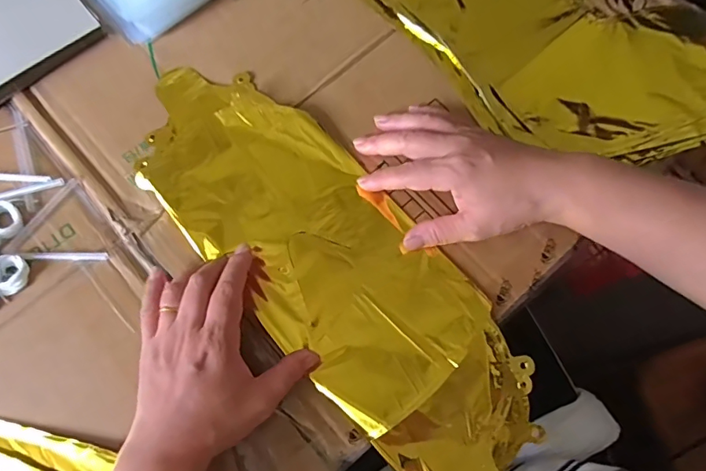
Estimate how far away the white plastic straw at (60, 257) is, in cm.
36.7
